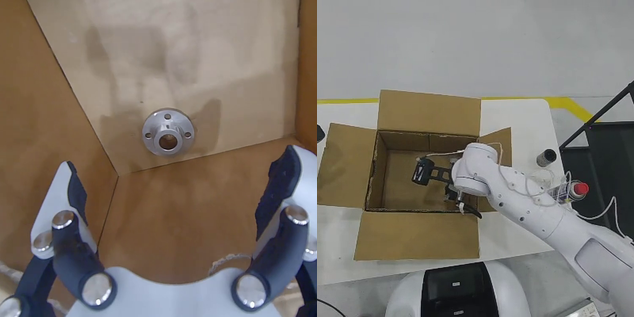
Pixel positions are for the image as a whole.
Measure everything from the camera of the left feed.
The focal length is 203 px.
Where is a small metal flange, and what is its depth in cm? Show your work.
Pixel: (168, 131)
Edges: (141, 132), (195, 132)
Apparent size = 195 − 141 = 54 px
Physical size ≈ 5.6 cm
Distance = focal length × physical size / apparent size = 203 × 5.6 / 54 = 21.1 cm
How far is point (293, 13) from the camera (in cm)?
16.7
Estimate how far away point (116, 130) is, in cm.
21.7
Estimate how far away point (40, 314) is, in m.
0.065
